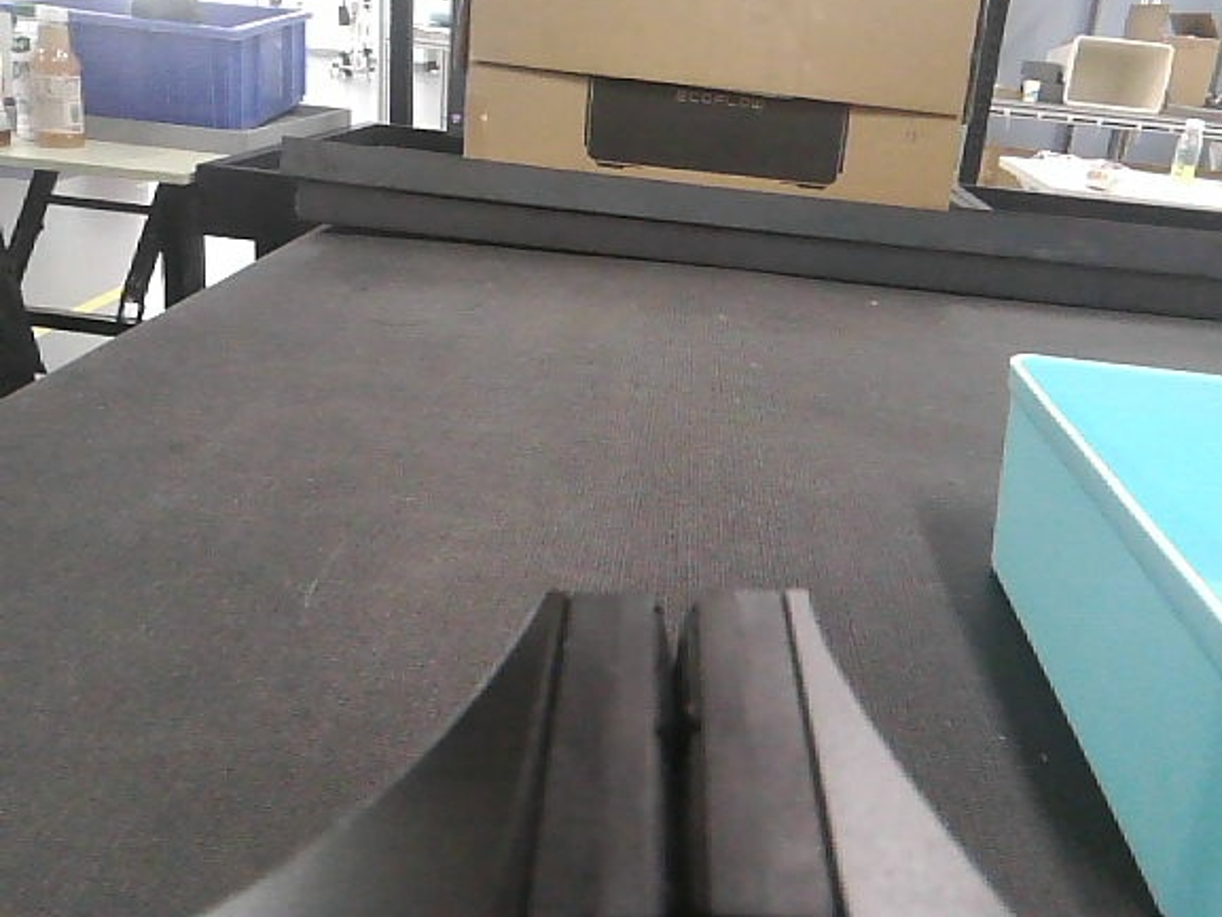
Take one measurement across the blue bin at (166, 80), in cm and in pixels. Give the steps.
Real size ≈ 13.6 cm
Opposite edges: (163, 122), (171, 22)
Size in pixels = √((171 − 163)² + (122 − 22)²) = 100 px
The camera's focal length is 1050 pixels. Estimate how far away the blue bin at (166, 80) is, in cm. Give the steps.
Depth = focal length × real size / size in pixels = 1050 × 13.6 / 100 = 142.8 cm
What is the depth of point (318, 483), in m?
0.504
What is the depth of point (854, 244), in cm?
97.2
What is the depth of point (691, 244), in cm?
97.4
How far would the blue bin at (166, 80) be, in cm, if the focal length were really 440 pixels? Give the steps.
Depth = focal length × real size / size in pixels = 440 × 13.6 / 100 = 59.8 cm
